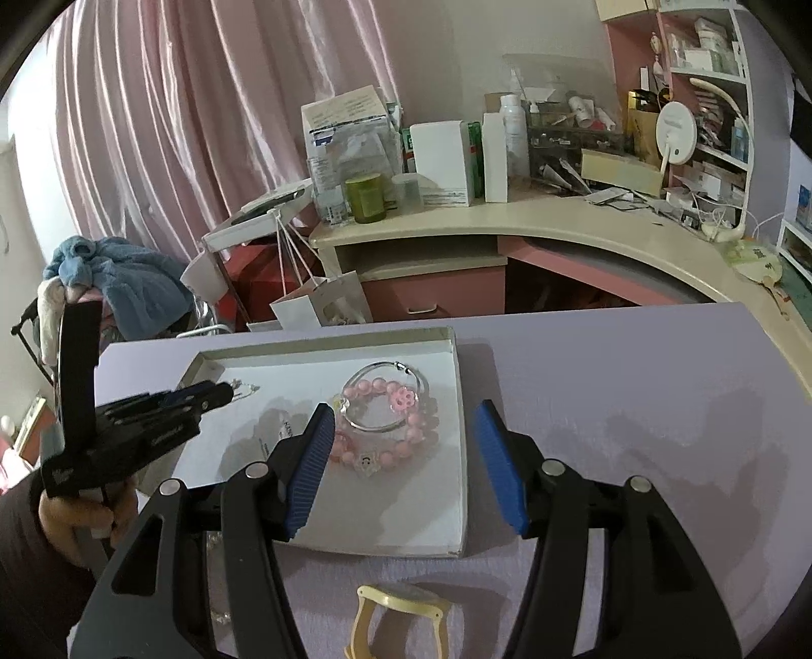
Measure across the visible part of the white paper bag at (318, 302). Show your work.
Real size ≈ 20.2 cm
Edge pixels: (272, 309), (365, 296)
Apparent size = sqrt((365 - 272)^2 + (309 - 296)^2) = 94 px
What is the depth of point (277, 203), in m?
0.599
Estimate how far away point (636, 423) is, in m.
0.186
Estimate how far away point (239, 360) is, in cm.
31.9
